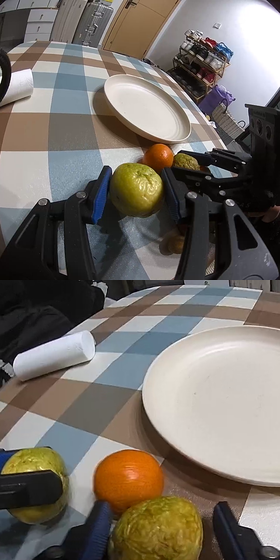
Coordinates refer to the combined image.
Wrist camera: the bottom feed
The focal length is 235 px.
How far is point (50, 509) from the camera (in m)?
0.139
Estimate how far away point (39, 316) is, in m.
0.542
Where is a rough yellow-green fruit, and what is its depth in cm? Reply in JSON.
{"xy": [156, 543], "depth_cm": 9.5}
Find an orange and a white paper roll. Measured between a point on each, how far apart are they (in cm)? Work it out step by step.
Orange: pixel (129, 480), depth ≈ 13.3 cm
White paper roll: pixel (54, 355), depth ≈ 28.6 cm
Gap across the image ≈ 20.1 cm
Depth gap = 28.6 − 13.3 = 15.3 cm
Straight-line distance = √(gap across the image² + depth gap²) = √(20.1² + 15.3²) = 25.3 cm
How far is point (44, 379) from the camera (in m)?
0.311
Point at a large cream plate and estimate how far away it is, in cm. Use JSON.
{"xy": [259, 404], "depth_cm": 19.0}
